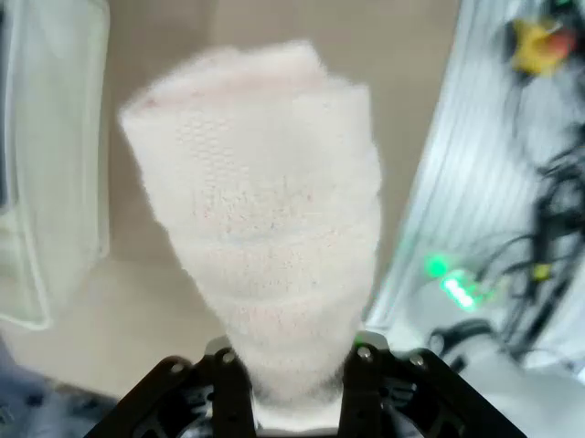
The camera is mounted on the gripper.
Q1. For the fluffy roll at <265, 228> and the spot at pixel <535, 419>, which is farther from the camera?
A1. The farther one is the spot at pixel <535, 419>.

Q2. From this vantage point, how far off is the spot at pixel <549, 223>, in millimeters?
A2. 501 millimeters or so.

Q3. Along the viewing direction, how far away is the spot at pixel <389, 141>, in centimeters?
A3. The spot at pixel <389, 141> sits about 31.4 centimeters away.

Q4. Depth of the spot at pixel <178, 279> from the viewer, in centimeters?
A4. It's 37.3 centimeters away.

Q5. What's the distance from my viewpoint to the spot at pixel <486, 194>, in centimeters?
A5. The depth is 49.8 centimeters.

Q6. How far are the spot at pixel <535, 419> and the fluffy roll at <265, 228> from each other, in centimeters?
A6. I get 41.1 centimeters.

